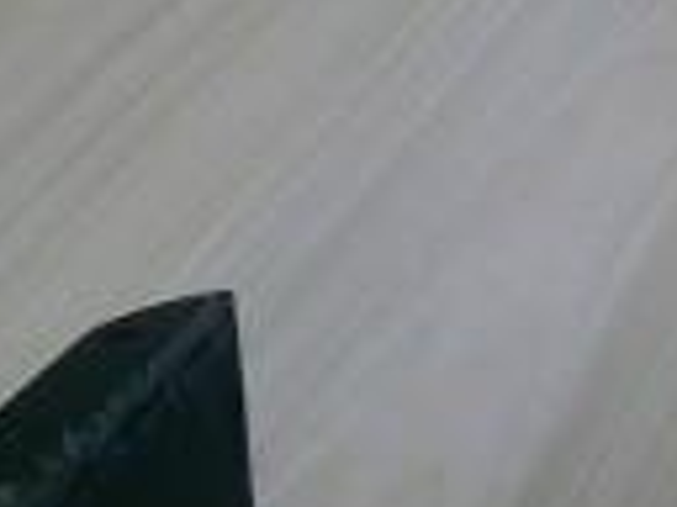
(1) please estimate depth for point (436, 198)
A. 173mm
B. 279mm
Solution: B.
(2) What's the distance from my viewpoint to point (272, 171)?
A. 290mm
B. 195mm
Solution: A.
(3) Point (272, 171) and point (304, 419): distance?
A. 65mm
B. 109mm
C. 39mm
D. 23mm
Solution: A.
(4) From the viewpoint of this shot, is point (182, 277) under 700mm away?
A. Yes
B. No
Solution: A.
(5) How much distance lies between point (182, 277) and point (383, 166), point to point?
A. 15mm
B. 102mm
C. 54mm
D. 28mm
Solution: C.
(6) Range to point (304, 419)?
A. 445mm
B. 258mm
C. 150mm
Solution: B.
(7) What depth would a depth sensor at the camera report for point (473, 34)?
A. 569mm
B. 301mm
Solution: B.
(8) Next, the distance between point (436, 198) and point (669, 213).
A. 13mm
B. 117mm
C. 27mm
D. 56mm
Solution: D.
